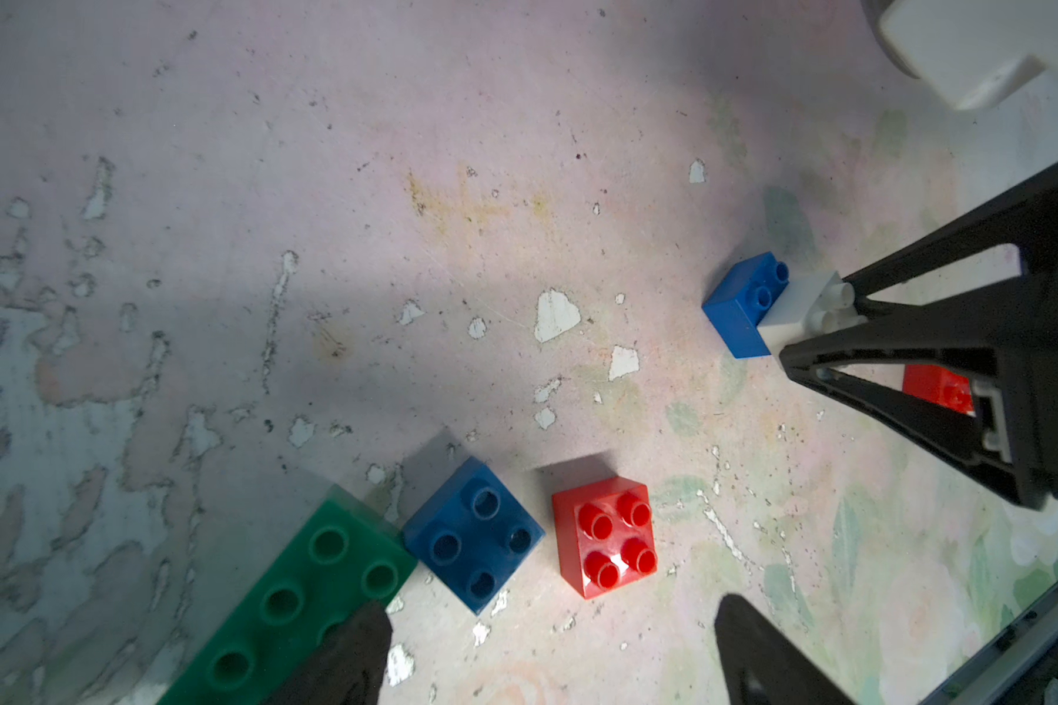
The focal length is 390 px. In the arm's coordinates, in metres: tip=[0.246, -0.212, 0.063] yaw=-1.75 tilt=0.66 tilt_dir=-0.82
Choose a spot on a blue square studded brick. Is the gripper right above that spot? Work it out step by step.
Blue square studded brick: at (472, 532)
Going straight down, the gripper lands at: (512, 557)
Error right in the picture ~ -0.012 m
Error up in the picture ~ 0.008 m
Picture right, in the arm's axes = (cos(yaw), sin(yaw)) = (cos(-1.75), sin(-1.75)) = (-0.178, -0.984)
Picture up, in the arm's axes = (-sin(yaw), cos(yaw)) = (0.984, -0.178)
Move = error right * picture right + error up * picture up = -0.012 * (-0.178, -0.984) + 0.008 * (0.984, -0.178) = (0.010, 0.010) m
Target = tip + move = (0.246, -0.212) + (0.010, 0.010) = (0.256, -0.202) m
Length of the move = sqrt(0.010**2 + 0.010**2) = 0.014 m
Lined up (within 0.02 m)? 0.014 < 0.02, so yes
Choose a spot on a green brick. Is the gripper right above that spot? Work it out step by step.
Green brick: at (347, 561)
Going straight down, the gripper lands at: (512, 557)
Error right in the picture ~ -0.046 m
Error up in the picture ~ 0.006 m
Picture right, in the arm's axes = (cos(yaw), sin(yaw)) = (cos(-1.75), sin(-1.75)) = (-0.178, -0.984)
Picture up, in the arm's axes = (-sin(yaw), cos(yaw)) = (0.984, -0.178)
Move = error right * picture right + error up * picture up = -0.046 * (-0.178, -0.984) + 0.006 * (0.984, -0.178) = (0.014, 0.044) m
Target = tip + move = (0.246, -0.212) + (0.014, 0.044) = (0.260, -0.168) m
Length of the move = sqrt(0.014**2 + 0.044**2) = 0.046 m
Lined up (within 0.02 m)? 0.046 >= 0.02, so no
